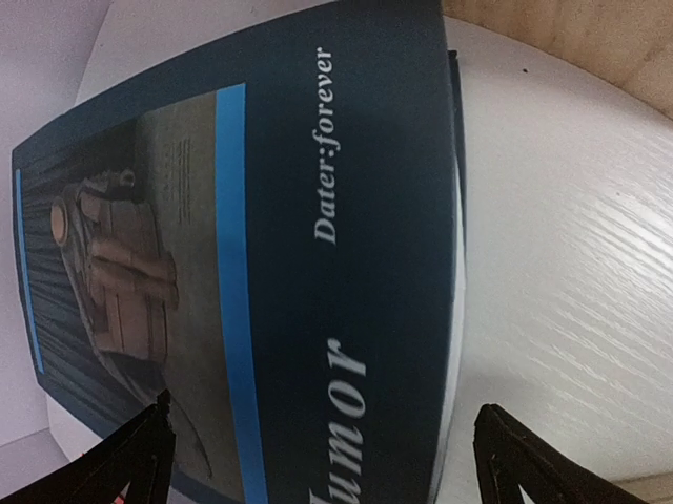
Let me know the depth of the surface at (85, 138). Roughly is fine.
From the viewpoint of this photo, the surface at (85, 138) is 0.13 m away.
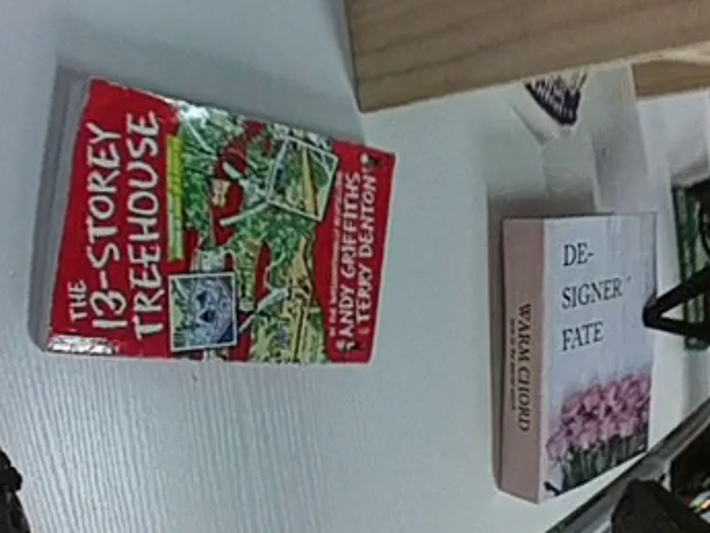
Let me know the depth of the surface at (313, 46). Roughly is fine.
From the viewpoint of this photo, the surface at (313, 46) is 0.41 m away.
